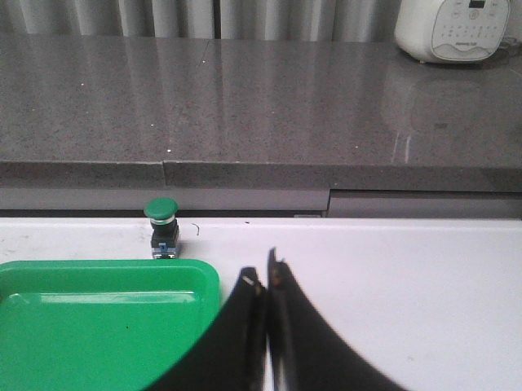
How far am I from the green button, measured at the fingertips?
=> 0.373 meters
